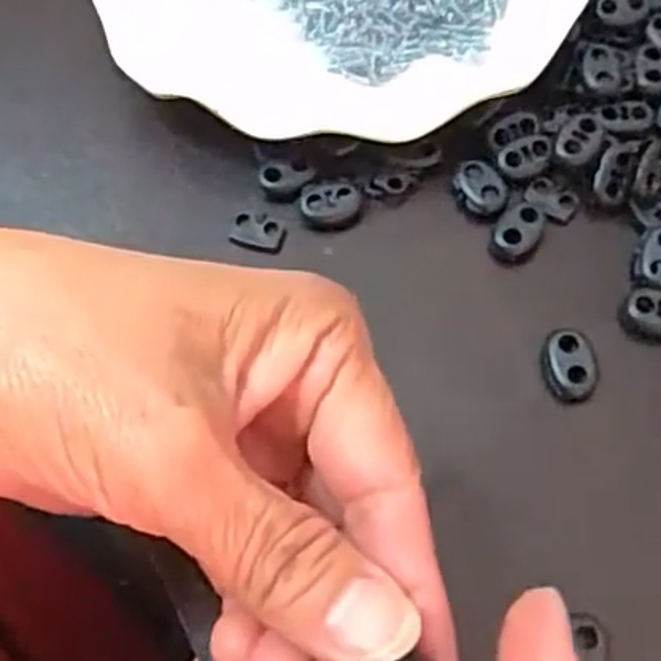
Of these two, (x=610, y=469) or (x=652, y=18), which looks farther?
(x=652, y=18)

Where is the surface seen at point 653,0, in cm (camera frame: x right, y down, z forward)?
(11.9, -12.1, 33.2)

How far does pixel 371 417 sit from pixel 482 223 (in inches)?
5.64

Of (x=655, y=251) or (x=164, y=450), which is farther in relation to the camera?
(x=655, y=251)

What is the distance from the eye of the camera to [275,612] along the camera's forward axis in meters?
0.166

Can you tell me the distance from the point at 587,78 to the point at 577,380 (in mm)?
108

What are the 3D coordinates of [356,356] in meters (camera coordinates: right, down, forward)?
(0.005, 0.005, 0.184)

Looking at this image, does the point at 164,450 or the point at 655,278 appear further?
the point at 655,278

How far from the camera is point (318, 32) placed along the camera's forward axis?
1.087ft

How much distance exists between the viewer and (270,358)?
0.591ft

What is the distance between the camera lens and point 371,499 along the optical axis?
0.179 metres

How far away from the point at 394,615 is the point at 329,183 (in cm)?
17.3

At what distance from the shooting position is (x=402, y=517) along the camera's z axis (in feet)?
0.578

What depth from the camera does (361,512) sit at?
179 millimetres

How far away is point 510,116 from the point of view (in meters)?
0.311

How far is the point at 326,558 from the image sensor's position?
168 mm

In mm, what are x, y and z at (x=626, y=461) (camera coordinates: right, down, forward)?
(88, 39, 278)

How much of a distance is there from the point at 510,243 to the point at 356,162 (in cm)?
6.0

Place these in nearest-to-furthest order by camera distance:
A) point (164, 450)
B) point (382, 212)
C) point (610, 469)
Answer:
point (164, 450) → point (610, 469) → point (382, 212)

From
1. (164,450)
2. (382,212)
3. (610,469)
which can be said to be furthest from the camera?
(382,212)

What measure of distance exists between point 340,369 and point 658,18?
0.735 feet

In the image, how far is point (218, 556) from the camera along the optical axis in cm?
16.3

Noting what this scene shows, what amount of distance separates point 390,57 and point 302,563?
0.210 meters
